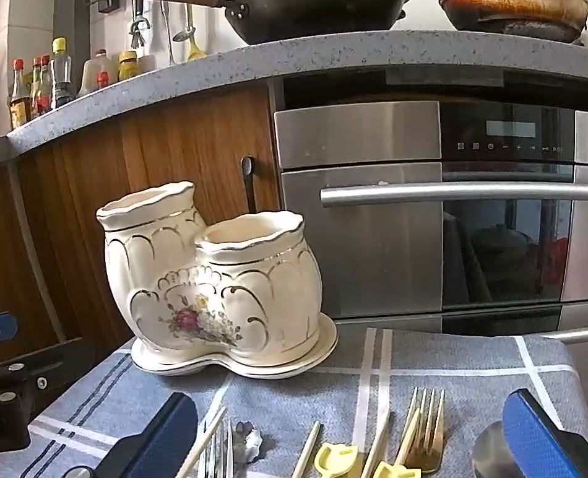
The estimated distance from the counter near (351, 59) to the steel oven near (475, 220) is 25.5cm.
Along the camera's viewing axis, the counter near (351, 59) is 39.5cm out.
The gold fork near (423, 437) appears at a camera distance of 19.7cm.
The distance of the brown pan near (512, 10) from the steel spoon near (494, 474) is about 70.5cm.
